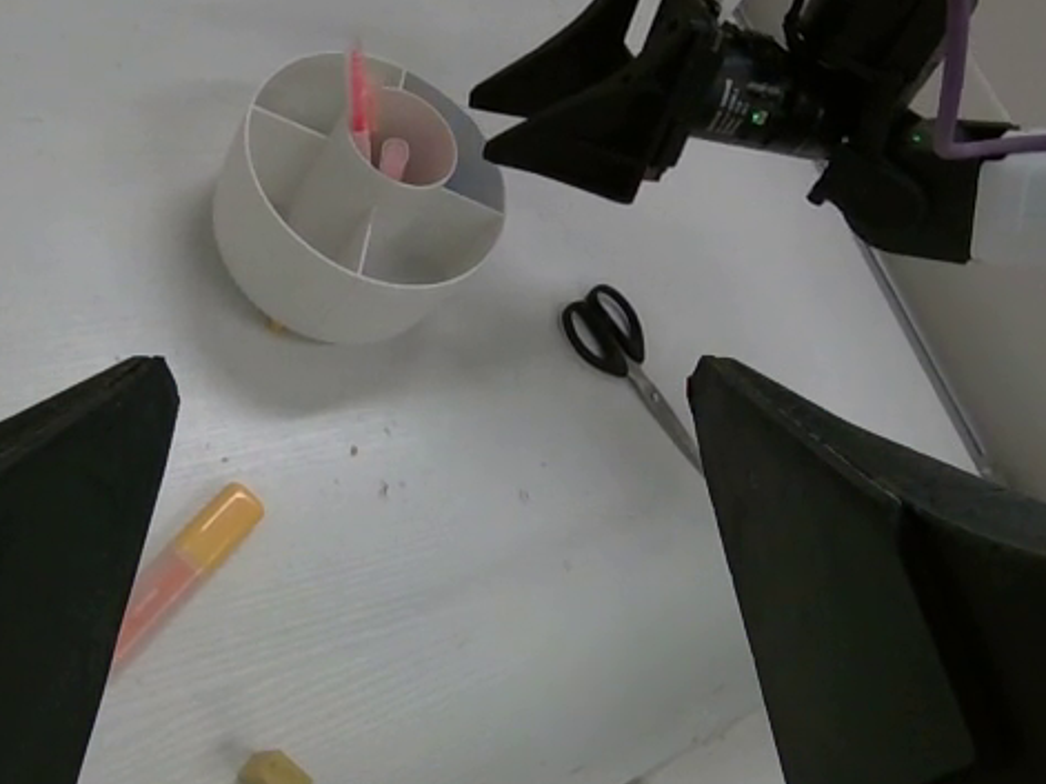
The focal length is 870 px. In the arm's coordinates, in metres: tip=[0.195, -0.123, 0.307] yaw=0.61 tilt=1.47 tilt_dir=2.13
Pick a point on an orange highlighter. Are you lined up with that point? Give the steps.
Orange highlighter: at (220, 527)
Going straight down, the gripper lands at: (133, 651)
Gap right in the picture ≈ 0.027 m
Gap up in the picture ≈ 0.054 m
Picture right, in the arm's axes = (cos(yaw), sin(yaw)) = (cos(0.61), sin(0.61)) = (0.820, 0.573)
Picture up, in the arm's axes = (-sin(yaw), cos(yaw)) = (-0.573, 0.820)
Move = gap right * picture right + gap up * picture up = 0.027 * (0.820, 0.573) + 0.054 * (-0.573, 0.820) = (-0.009, 0.060) m
Goal = tip + move = (0.195, -0.123) + (-0.009, 0.060) = (0.186, -0.063) m
Length of the move = sqrt((-0.009)^2 + 0.060^2) = 0.061 m
Lined up (within 0.02 m)? 0.061 >= 0.02, so no
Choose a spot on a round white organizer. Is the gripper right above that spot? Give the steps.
Round white organizer: at (343, 254)
Going straight down, the gripper lands at: (133, 651)
Gap right in the picture ≈ 0.058 m
Gap up in the picture ≈ 0.184 m
Picture right, in the arm's axes = (cos(yaw), sin(yaw)) = (cos(0.61), sin(0.61)) = (0.820, 0.573)
Picture up, in the arm's axes = (-sin(yaw), cos(yaw)) = (-0.573, 0.820)
Move = gap right * picture right + gap up * picture up = 0.058 * (0.820, 0.573) + 0.184 * (-0.573, 0.820) = (-0.058, 0.184) m
Goal = tip + move = (0.195, -0.123) + (-0.058, 0.184) = (0.137, 0.061) m
Length of the move = sqrt((-0.058)^2 + 0.184^2) = 0.193 m
Lined up (within 0.02 m)? 0.193 >= 0.02, so no
